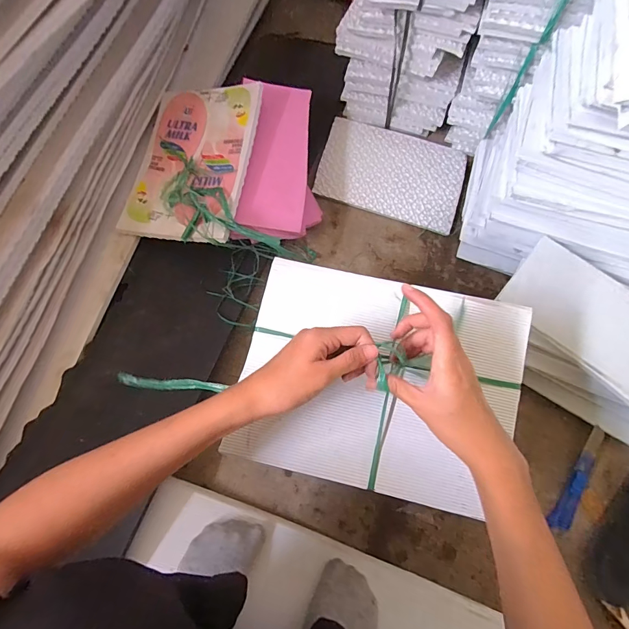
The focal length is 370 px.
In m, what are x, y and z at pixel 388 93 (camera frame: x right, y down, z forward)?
(0.135, -0.402, 0.678)

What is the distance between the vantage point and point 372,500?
0.558 m

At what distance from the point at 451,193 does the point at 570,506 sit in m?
0.550

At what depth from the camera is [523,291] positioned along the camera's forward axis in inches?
20.76

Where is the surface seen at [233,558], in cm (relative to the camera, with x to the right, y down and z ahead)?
(-10.5, 31.5, 48.0)

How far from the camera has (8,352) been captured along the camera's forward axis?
0.513 meters

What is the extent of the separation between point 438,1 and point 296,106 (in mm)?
248

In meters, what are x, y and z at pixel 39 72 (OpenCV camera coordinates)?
(-0.385, -0.339, 0.523)

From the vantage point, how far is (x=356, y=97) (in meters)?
0.707

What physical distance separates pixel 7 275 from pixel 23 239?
0.174ft

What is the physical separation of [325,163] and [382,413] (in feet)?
1.721

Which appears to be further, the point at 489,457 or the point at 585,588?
the point at 585,588

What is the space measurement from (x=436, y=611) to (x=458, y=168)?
0.723 metres

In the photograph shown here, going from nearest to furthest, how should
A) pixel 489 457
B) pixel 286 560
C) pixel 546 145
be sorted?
pixel 489 457, pixel 546 145, pixel 286 560

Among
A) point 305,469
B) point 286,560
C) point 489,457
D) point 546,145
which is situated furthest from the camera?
point 286,560

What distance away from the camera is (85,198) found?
57.1 centimetres

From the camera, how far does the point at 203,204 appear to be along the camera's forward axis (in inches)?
22.28

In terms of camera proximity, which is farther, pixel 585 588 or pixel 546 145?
pixel 585 588

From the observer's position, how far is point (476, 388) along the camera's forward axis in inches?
11.48

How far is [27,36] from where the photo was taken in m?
0.460

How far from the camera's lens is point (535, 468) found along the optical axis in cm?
58.9

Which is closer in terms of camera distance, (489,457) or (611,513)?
(489,457)

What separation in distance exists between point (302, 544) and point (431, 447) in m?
0.292
